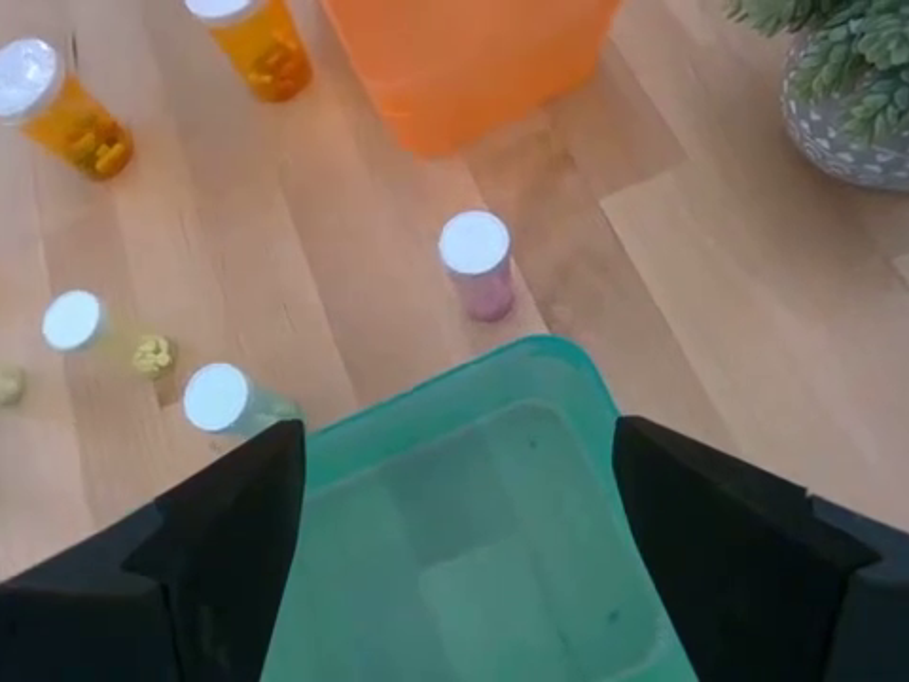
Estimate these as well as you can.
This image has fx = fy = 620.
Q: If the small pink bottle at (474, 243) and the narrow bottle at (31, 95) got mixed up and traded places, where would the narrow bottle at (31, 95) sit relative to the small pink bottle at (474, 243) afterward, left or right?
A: right
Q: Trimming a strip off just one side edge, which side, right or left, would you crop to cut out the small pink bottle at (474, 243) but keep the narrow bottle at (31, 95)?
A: right
